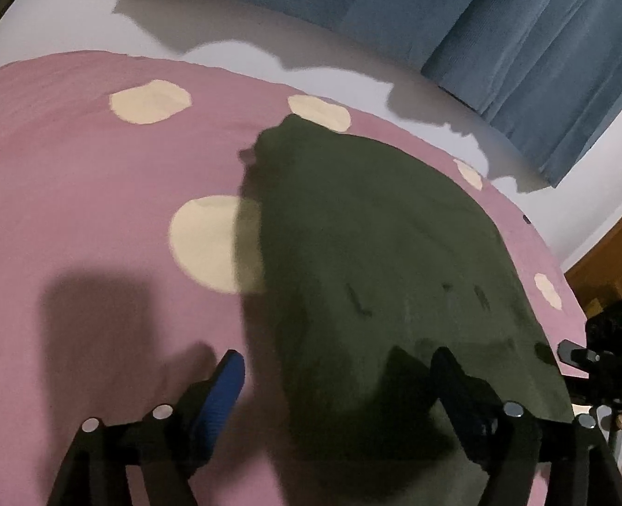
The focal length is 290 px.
Q: distance between the spot at (483, 392) and the spot at (207, 191)? In centimetres, please. 22.3
Which is at less depth: the spot at (148, 245) or the spot at (290, 443)? spot at (290, 443)
camera to the spot at (207, 191) distance pls
In centimetres, please. 21.9
Between the spot at (145, 236) and the spot at (483, 392), what's closest to the camera? spot at (483, 392)
I wonder if the spot at (144, 128) is further away from the camera than the spot at (533, 184). No.
